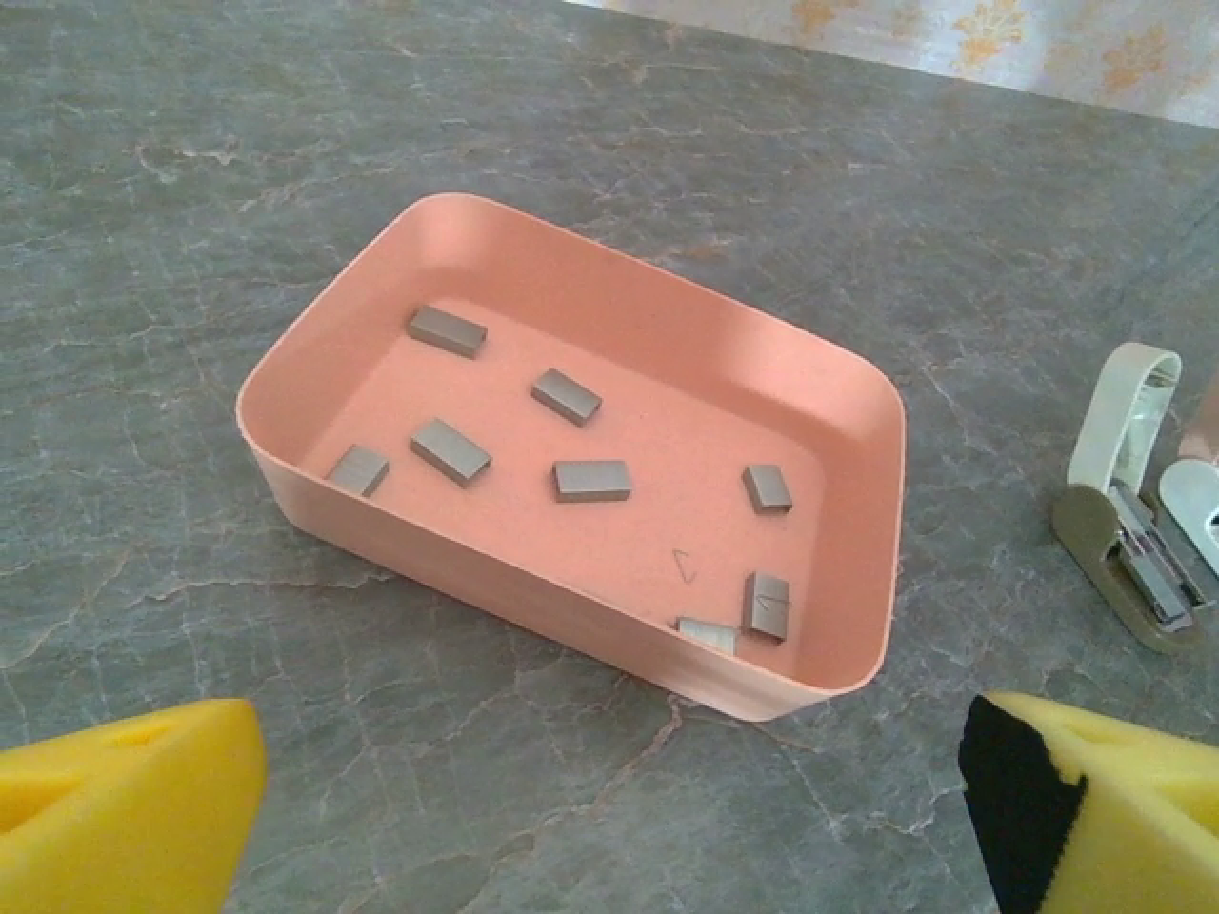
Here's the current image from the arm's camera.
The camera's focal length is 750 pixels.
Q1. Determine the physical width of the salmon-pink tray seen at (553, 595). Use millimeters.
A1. 182

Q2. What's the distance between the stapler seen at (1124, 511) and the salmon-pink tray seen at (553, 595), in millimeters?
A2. 228

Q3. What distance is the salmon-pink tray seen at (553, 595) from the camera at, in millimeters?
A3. 187

